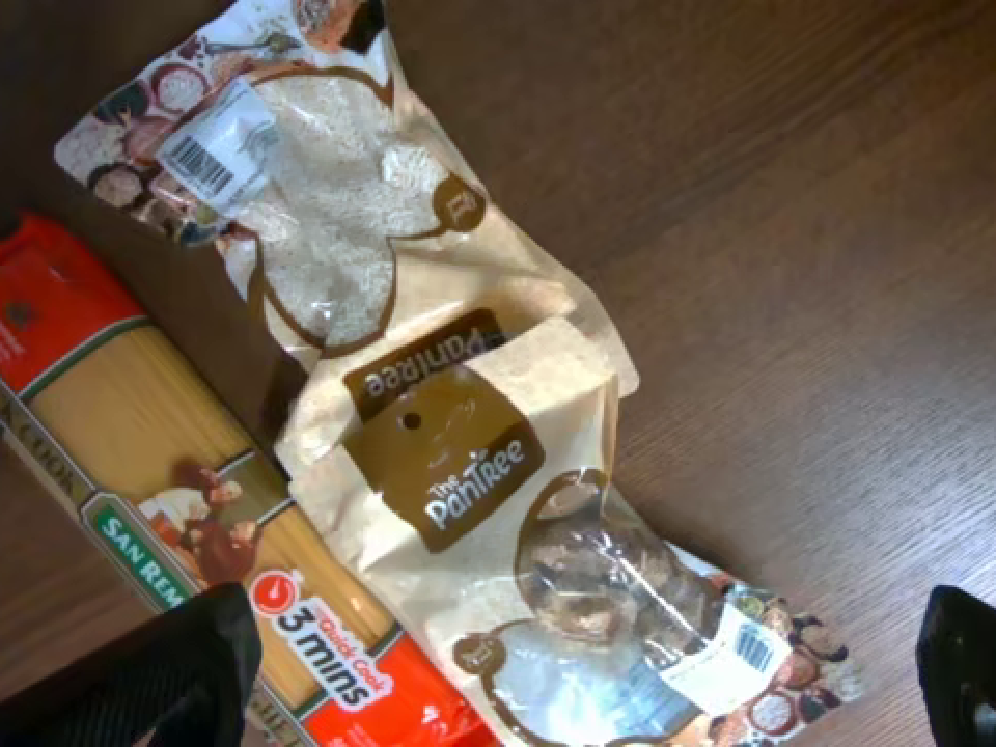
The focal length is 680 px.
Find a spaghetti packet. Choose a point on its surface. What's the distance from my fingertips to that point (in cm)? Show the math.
Where the fingertips would meet: at (588, 619), depth ≈ 9.5 cm
Spaghetti packet: at (52, 353), depth ≈ 28.4 cm
Ahead = object depth − fingertip depth = 28.4 − 9.5 = 18.9 cm
Right of the fingertips ≈ -22.8 cm
Down from the fingertips ≈ -4.3 cm
Distance = √(ahead² + right² + down²) = √(18.9² + (-22.8)² + (-4.3)²) = 29.9 cm
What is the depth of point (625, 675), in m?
0.300
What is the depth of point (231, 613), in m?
0.089
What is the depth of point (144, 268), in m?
0.315
